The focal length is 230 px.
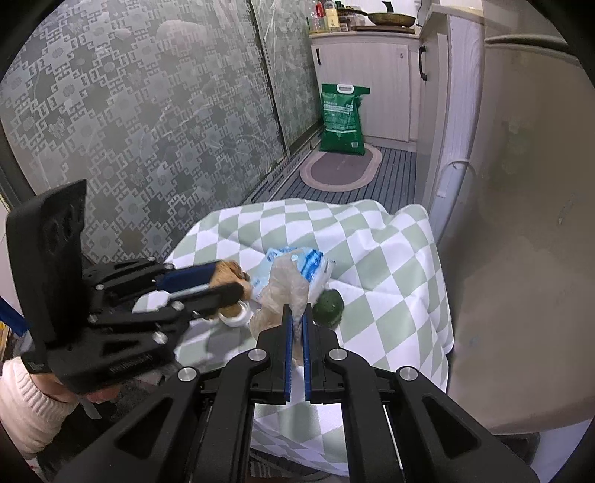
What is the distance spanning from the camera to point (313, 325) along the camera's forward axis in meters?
0.10

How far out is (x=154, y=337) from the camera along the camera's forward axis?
0.318ft

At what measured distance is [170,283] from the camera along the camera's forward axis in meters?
0.15

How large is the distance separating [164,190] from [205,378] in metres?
0.60

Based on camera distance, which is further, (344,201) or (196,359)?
(344,201)

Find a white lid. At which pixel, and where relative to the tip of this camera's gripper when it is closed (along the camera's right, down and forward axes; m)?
[239, 319], offset (-0.047, 0.018, 0.043)

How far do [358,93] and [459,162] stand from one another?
0.96 metres

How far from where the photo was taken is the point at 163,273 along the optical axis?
0.513 feet

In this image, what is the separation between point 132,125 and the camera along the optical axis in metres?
0.38

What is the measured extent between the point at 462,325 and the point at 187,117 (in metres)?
0.76

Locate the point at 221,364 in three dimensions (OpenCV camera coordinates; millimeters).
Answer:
(-63, 95, 167)

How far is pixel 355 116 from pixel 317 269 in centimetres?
121.8

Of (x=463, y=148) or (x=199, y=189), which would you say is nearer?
(x=463, y=148)

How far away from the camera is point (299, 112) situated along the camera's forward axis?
1.10 m

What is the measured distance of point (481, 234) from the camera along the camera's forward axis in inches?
9.57

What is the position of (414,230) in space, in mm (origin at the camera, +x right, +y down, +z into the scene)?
(122, -21, 216)

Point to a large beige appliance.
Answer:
(520, 223)

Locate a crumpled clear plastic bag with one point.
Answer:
(284,288)

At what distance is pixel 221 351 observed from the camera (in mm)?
178

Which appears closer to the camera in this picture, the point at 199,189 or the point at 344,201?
the point at 199,189
